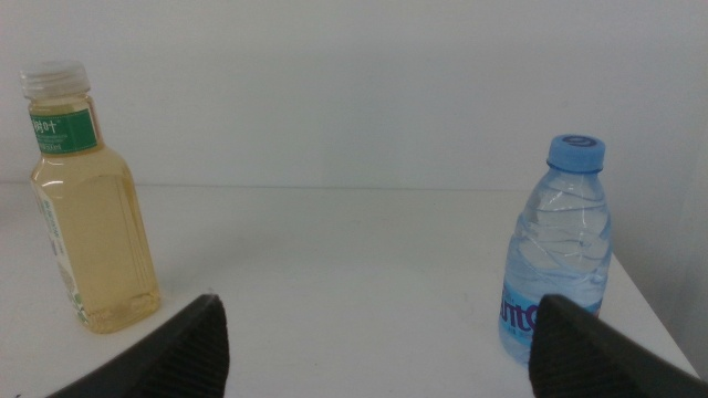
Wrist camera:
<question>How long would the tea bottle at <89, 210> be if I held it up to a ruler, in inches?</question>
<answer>8.2</answer>
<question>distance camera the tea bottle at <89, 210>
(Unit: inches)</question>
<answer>13.9</answer>
